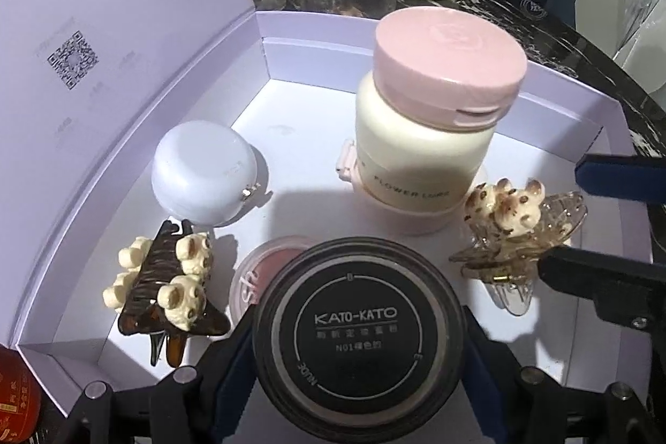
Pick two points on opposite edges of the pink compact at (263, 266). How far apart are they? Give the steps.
True span ≈ 4.2 cm
Endpoints: (229, 302), (294, 235)
Apparent span = √((294 − 229)² + (302 − 235)²) = 93 px
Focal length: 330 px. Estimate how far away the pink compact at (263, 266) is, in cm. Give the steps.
Distance from the camera = focal length × true span ÷ apparent span = 330 × 4.2 ÷ 93 = 14.9 cm
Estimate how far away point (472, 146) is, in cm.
10.4
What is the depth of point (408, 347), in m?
0.090
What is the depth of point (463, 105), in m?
0.085
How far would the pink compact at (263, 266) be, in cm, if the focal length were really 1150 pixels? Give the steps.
Distance from the camera = focal length × true span ÷ apparent span = 1150 × 4.2 ÷ 93 = 51.9 cm
